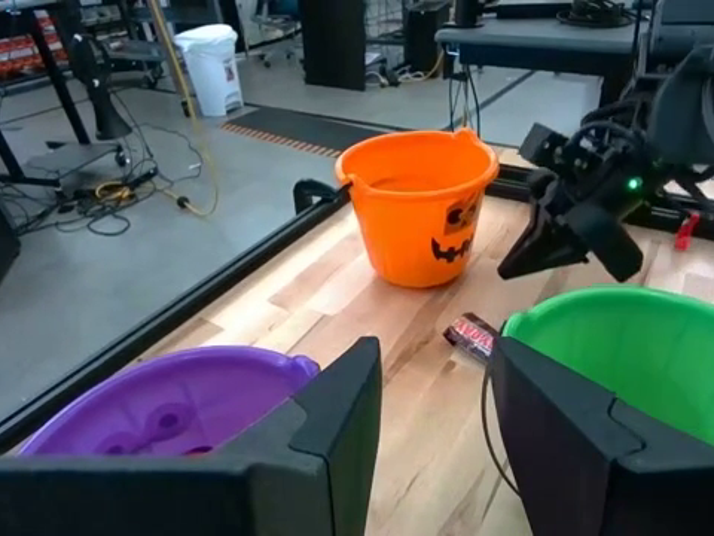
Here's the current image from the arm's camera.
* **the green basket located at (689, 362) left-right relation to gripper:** right
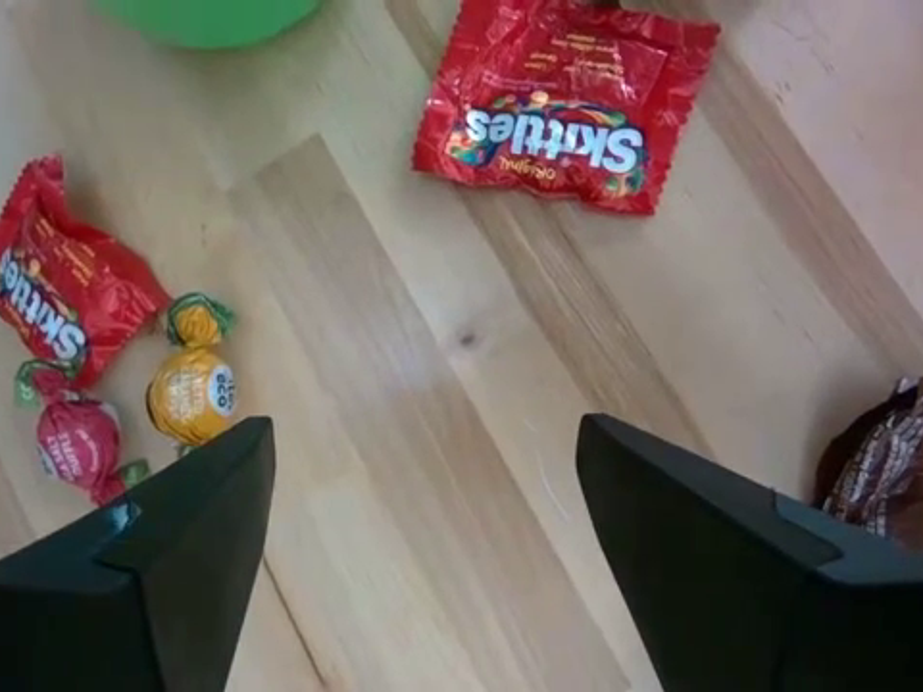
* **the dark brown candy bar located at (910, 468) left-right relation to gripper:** right
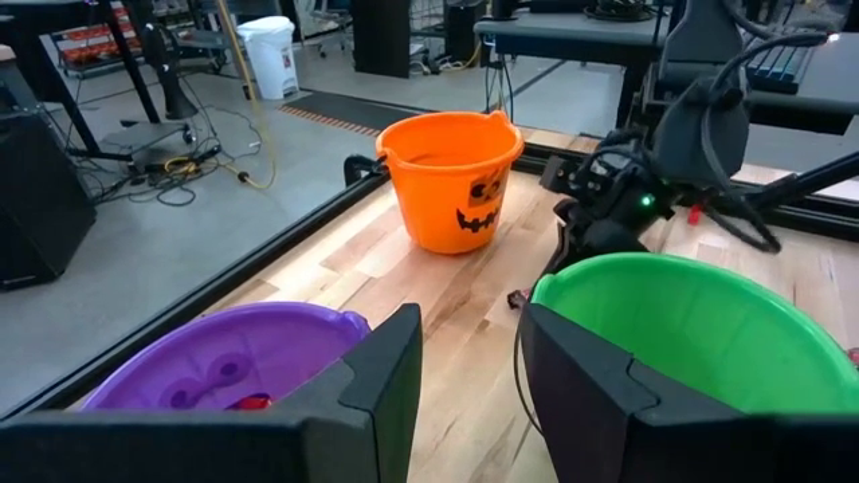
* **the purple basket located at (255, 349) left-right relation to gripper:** left
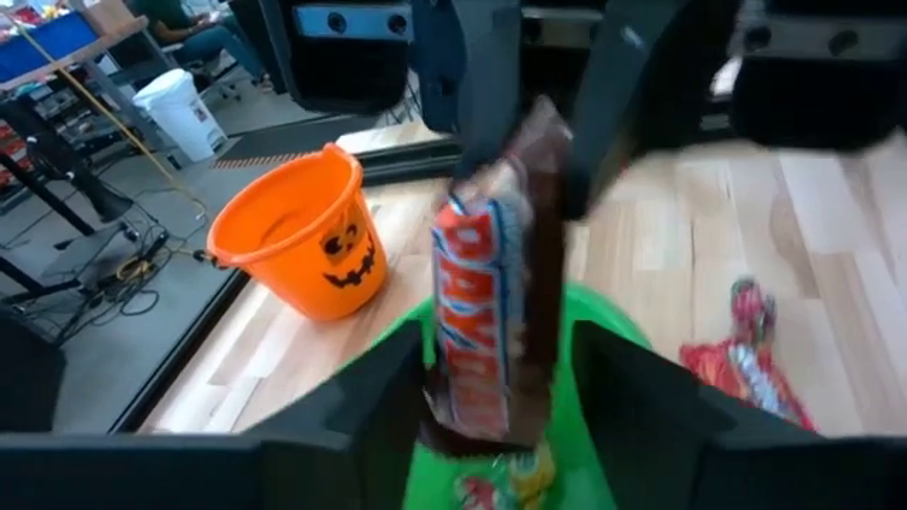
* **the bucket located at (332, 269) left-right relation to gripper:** left
